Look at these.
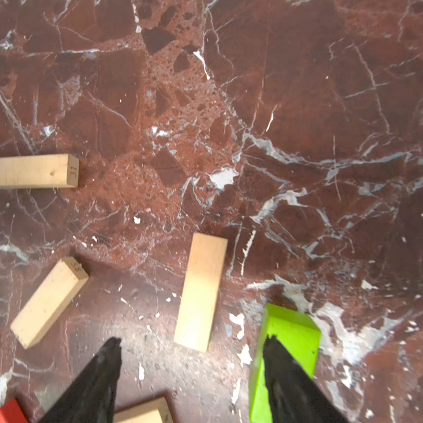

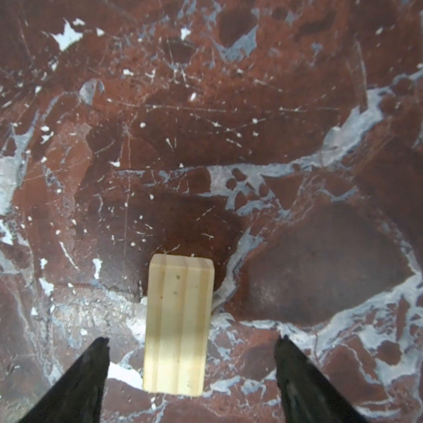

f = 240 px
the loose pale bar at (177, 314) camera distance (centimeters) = 10.9
